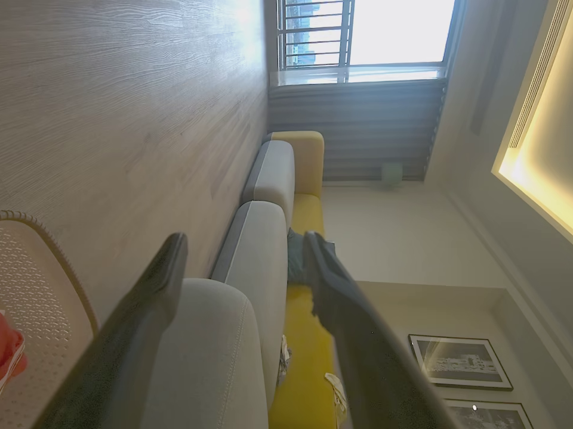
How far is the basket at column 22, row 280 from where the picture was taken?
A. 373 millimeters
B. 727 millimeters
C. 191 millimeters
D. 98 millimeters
A.
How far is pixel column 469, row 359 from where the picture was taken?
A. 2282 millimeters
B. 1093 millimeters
A.
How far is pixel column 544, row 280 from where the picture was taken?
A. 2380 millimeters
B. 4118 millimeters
A.
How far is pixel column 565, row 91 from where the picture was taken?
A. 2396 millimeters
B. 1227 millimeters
A.
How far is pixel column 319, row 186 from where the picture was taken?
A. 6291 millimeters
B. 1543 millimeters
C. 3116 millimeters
C.
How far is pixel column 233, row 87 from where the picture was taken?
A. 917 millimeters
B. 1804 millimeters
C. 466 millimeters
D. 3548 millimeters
B.
